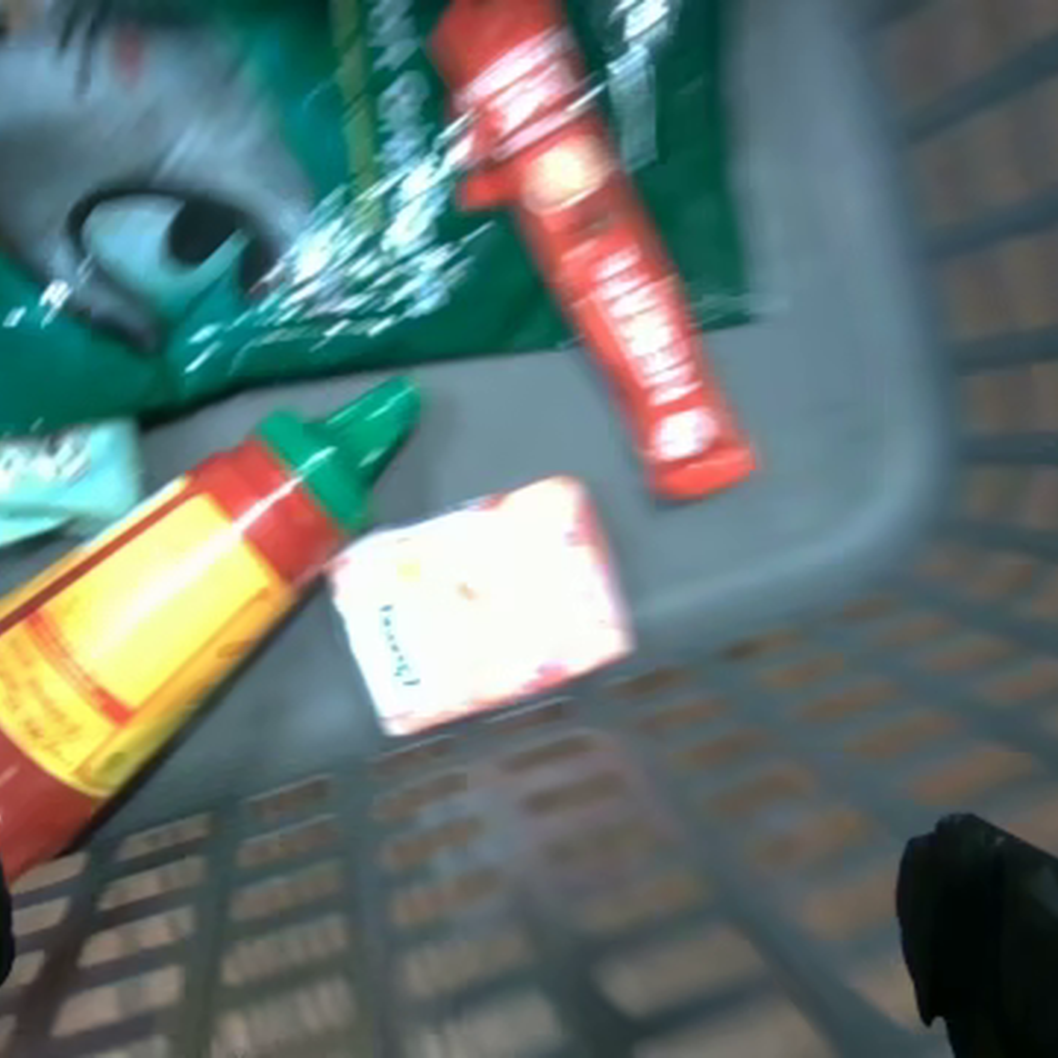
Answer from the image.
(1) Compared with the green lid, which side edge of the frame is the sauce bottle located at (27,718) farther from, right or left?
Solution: right
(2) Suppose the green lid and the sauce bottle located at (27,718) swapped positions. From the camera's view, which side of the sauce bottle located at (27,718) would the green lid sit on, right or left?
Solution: left
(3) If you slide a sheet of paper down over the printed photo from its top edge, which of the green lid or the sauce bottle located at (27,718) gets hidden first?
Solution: the green lid
